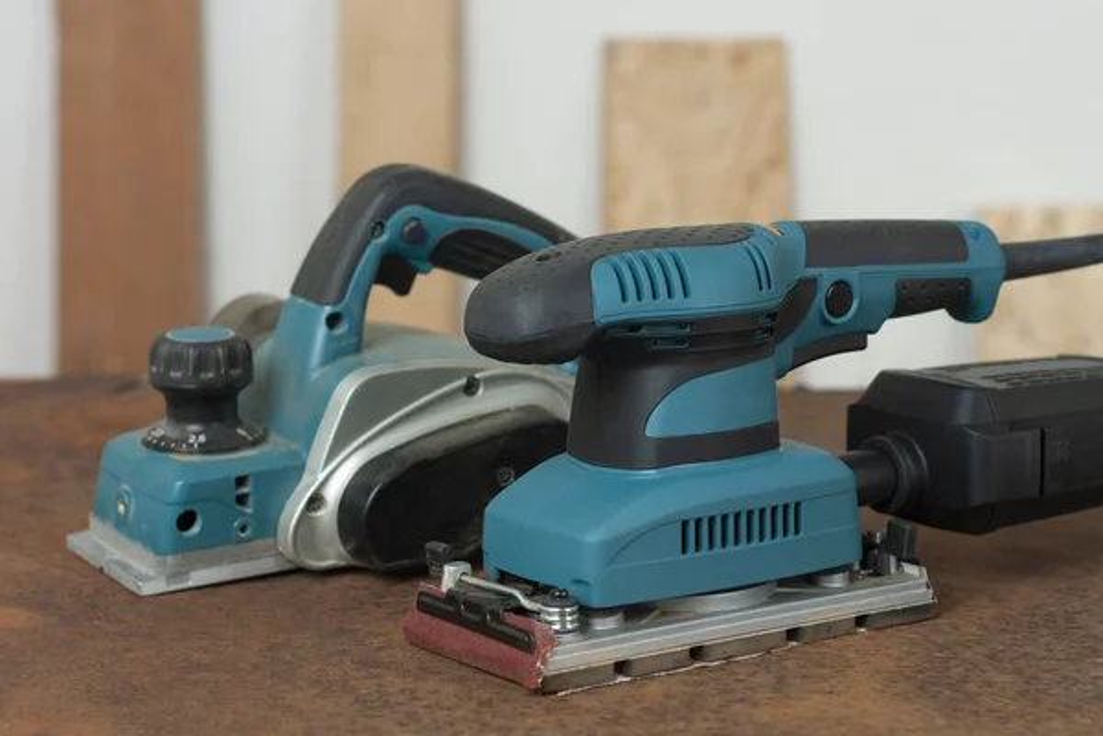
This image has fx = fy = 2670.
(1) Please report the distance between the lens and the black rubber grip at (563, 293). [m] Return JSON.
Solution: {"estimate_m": 0.955}
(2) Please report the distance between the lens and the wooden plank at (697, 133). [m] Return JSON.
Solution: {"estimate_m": 1.741}
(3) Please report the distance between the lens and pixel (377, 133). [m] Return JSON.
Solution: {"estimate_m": 1.732}
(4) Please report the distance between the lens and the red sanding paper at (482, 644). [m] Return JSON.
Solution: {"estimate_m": 0.979}
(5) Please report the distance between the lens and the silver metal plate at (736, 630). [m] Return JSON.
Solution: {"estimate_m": 0.989}
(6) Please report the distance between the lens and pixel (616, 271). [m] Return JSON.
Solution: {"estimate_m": 0.966}
